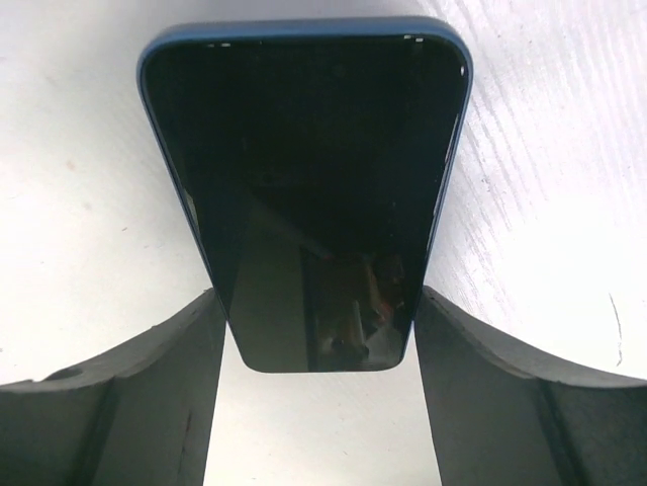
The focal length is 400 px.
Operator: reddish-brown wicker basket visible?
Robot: Nope
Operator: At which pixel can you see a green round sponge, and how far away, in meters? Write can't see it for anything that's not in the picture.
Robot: can't see it
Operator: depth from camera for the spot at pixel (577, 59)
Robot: 0.110m
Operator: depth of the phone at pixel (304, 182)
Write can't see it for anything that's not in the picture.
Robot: 0.105m
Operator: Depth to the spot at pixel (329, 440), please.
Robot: 0.239m
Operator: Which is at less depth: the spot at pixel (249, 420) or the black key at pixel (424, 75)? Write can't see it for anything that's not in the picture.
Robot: can't see it
